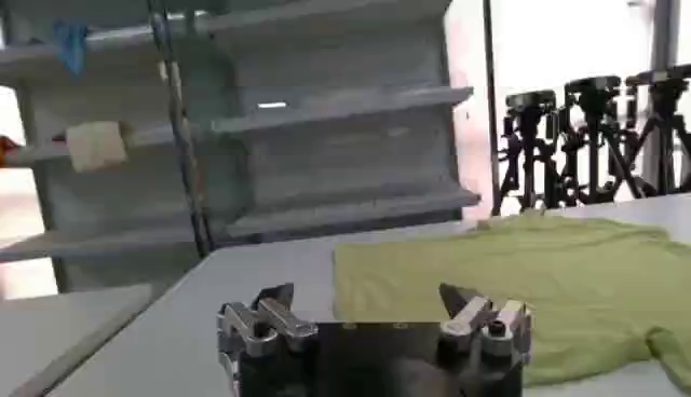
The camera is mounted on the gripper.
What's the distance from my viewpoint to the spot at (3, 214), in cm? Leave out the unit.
185.0
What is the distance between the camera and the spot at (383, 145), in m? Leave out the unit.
1.540
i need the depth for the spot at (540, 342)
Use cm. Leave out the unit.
34.1
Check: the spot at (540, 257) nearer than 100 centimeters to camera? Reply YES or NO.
YES
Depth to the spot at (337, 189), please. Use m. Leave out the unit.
1.575
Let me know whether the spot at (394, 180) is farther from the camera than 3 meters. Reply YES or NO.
NO
